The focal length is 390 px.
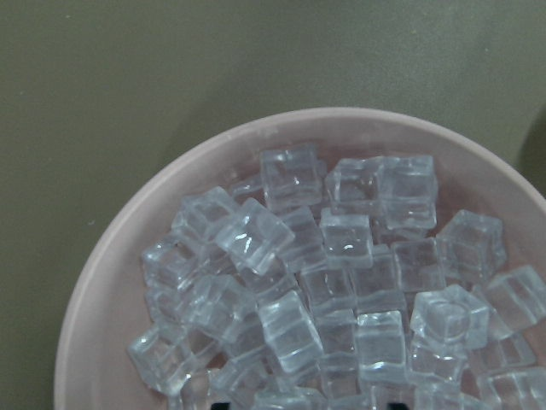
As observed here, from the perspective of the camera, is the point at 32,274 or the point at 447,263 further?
the point at 32,274

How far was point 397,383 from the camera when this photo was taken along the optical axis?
0.178 m

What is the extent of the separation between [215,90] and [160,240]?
10.6 cm

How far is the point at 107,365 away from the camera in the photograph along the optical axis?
0.163 metres

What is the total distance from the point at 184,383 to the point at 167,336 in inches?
0.93

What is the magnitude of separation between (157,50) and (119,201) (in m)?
0.092

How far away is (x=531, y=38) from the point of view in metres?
0.244

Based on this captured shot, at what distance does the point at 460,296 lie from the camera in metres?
0.169

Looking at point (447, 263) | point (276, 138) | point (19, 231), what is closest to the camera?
point (276, 138)

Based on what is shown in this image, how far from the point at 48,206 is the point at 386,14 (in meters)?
0.234

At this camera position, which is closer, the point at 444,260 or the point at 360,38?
the point at 444,260

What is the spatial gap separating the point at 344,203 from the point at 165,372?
4.36 inches

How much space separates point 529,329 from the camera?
0.560 feet

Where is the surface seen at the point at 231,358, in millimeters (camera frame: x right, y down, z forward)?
(-20, 72, 184)

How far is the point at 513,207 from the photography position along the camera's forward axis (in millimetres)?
152

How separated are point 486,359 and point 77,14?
28.5cm

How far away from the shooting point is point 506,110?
243mm

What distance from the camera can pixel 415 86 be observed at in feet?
0.790

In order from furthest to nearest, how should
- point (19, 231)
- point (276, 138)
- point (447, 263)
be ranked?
point (19, 231) > point (447, 263) > point (276, 138)

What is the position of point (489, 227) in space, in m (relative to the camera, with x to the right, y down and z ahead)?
(0.090, 0.010, 0.166)

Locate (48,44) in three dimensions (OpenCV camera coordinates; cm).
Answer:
(-13.4, -9.4, 23.4)

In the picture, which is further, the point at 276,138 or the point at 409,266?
the point at 409,266

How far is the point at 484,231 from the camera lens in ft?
0.547
